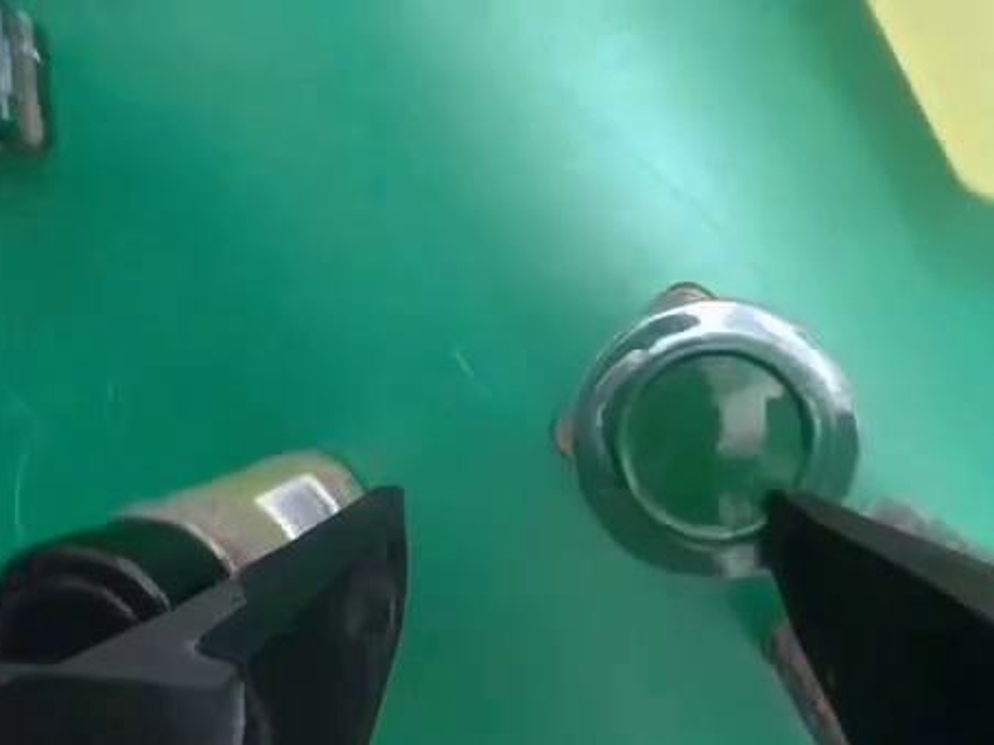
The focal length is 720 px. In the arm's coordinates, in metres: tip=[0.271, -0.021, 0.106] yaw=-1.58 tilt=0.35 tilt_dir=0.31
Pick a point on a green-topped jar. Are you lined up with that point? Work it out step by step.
Green-topped jar: pixel (715, 433)
Going straight down, the gripper lands at: (604, 516)
Error right in the image ≈ 0.017 m
Error up in the image ≈ 0.013 m
Image right, in the arm's axes = (cos(yaw), sin(yaw)) = (cos(-1.58), sin(-1.58)) = (-0.009, -1.000)
Image up, in the arm's axes = (-sin(yaw), cos(yaw)) = (1.000, -0.009)
Move = error right × image right + error up × image up = 0.017 × (-0.009, -1.000) + 0.013 × (1.000, -0.009) = (0.013, -0.017) m
Target = tip + move = (0.271, -0.021) + (0.013, -0.017) = (0.284, -0.038) m
Length of the move = √(0.013² + (-0.017)²) = 0.021 m
Lined up (within 0.02 m)? 0.021 ≥ 0.02, so no
